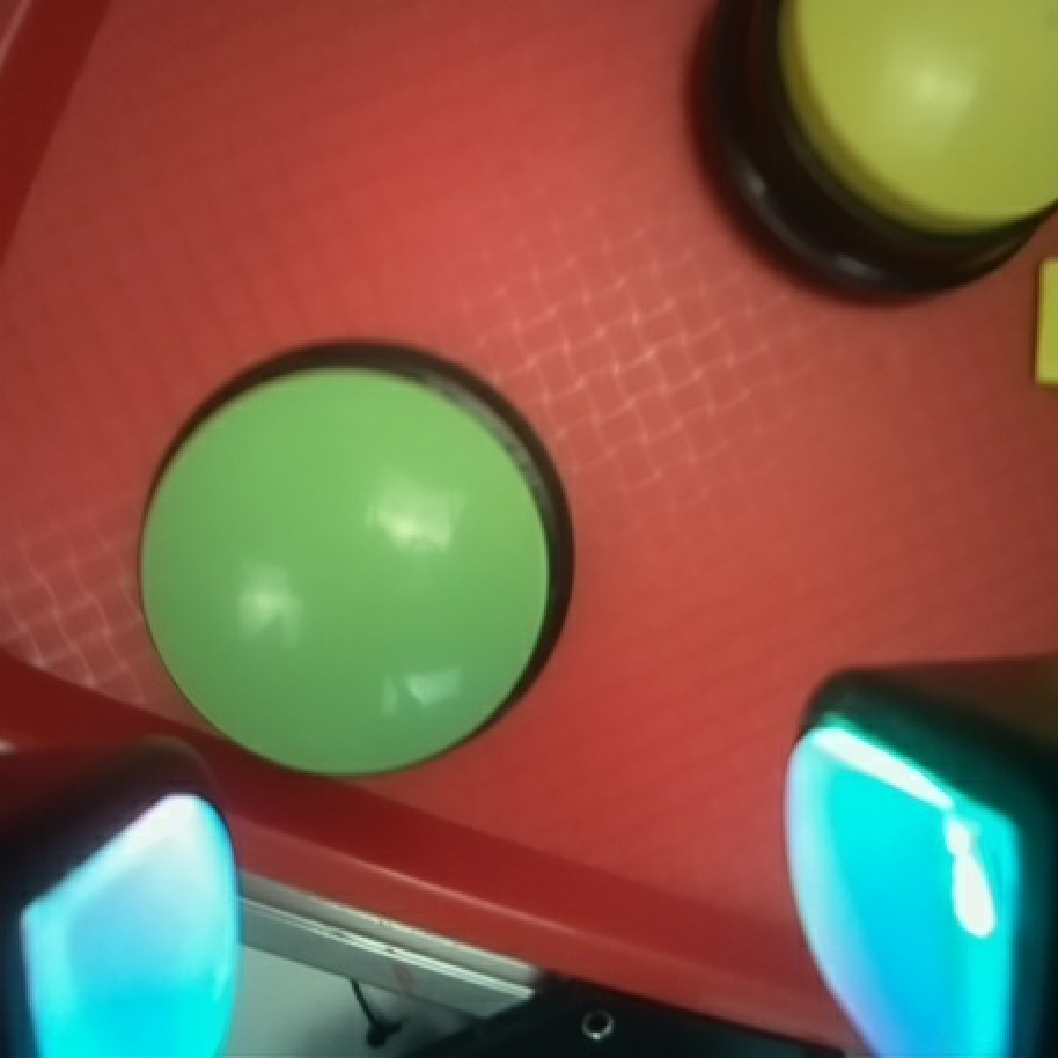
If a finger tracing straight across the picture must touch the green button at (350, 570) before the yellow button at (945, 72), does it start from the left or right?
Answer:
left
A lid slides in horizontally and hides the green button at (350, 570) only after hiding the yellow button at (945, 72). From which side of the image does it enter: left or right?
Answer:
right
